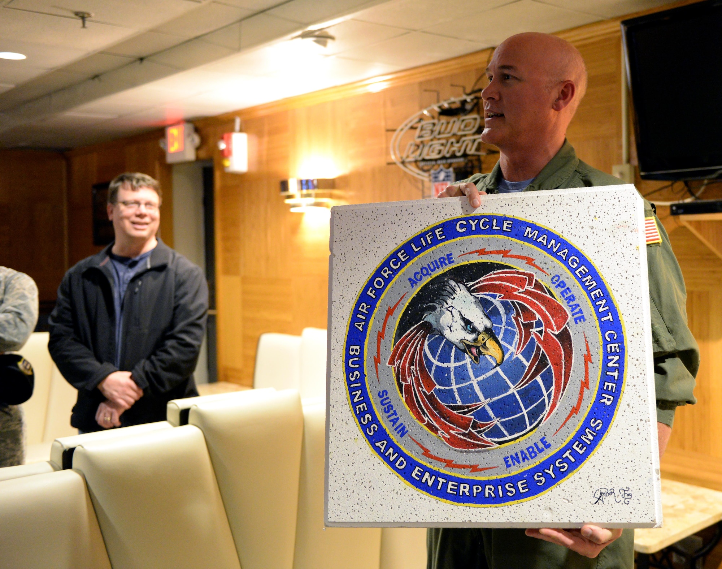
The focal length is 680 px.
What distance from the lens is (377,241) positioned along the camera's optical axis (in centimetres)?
108

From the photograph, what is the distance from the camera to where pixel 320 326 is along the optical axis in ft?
18.3

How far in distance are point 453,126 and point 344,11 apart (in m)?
1.14

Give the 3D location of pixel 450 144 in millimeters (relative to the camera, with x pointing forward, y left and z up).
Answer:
(4418, -582, 913)

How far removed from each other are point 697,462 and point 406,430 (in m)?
3.02

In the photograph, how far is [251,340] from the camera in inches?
250

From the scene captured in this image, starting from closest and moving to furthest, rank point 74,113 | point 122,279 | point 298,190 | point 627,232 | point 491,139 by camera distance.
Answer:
point 627,232 → point 491,139 → point 122,279 → point 298,190 → point 74,113

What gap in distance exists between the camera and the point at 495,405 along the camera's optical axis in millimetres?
1008

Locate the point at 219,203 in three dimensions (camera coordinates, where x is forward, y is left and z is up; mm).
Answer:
(6668, 1393, 792)

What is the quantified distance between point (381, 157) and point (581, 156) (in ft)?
5.39

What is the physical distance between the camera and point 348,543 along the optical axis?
2031mm

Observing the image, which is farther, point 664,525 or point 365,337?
point 664,525

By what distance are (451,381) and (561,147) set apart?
517 millimetres

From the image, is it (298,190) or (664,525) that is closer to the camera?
(664,525)

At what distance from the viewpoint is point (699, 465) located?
3453 mm

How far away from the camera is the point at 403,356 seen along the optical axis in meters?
1.05

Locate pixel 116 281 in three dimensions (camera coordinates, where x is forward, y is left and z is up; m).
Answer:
(2.46, 0.89, 0.01)

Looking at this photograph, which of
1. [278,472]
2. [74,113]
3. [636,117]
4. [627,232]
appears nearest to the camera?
[627,232]

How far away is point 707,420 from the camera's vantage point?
3436mm

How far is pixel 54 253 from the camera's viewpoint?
9031mm

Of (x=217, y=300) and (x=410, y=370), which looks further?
(x=217, y=300)

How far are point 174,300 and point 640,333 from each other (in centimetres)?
188

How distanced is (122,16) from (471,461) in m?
3.66
